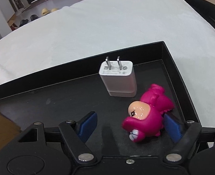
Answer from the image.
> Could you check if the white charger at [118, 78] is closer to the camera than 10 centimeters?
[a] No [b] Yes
a
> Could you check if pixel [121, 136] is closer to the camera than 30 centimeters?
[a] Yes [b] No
a
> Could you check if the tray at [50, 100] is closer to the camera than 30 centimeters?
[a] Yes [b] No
a
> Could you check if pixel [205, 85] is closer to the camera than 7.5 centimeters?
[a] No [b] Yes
a
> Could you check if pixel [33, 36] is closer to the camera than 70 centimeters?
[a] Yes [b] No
a
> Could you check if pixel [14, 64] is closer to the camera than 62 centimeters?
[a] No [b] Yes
b
